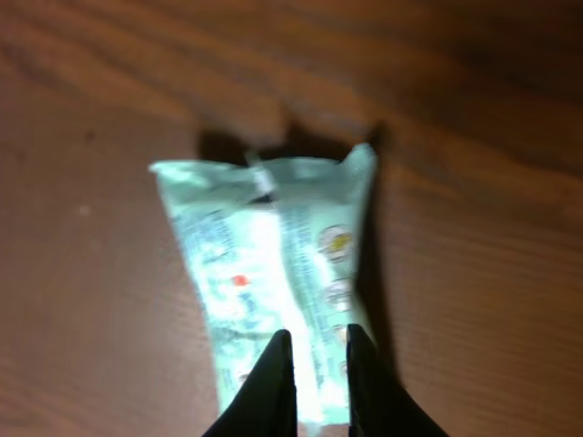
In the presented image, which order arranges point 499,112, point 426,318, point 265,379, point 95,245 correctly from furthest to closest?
point 95,245 → point 426,318 → point 499,112 → point 265,379

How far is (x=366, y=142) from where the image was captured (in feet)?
0.515

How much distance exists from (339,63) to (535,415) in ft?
0.570

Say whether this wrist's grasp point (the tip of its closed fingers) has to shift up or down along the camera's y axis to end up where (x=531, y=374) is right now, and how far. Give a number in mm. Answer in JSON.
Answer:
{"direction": "down", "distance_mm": 33}

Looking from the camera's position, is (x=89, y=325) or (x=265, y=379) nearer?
(x=265, y=379)

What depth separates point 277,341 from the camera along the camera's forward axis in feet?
0.283

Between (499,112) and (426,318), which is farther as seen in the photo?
(426,318)

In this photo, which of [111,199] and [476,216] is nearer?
[476,216]

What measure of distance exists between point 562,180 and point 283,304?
11.8cm

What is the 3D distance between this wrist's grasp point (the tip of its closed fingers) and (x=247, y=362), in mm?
78

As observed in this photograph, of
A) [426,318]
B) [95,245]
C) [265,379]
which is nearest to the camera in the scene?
[265,379]

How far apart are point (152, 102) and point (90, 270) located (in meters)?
0.087

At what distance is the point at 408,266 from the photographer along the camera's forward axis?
0.541 feet

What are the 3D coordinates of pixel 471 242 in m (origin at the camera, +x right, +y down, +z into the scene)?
(0.074, 0.010, 0.158)

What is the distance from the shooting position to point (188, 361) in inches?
7.74

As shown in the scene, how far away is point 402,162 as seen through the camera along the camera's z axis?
0.512ft

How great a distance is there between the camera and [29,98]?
0.181m

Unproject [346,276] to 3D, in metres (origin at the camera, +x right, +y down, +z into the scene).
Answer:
(0.020, 0.021, 0.143)

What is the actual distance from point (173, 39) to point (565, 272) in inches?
7.31

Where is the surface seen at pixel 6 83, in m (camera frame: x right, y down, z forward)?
(-0.128, -0.061, 0.181)

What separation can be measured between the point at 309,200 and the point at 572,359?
0.436ft

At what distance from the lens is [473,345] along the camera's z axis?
0.548 feet

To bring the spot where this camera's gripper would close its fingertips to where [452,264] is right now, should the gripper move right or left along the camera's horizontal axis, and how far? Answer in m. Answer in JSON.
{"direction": "right", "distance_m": 0.063}

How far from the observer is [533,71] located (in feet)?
0.458

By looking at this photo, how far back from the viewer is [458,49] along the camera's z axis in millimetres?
143

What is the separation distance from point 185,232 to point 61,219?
79 millimetres

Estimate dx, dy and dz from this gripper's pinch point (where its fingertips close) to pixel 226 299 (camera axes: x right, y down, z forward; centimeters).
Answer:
(-3.0, -0.3, 6.2)
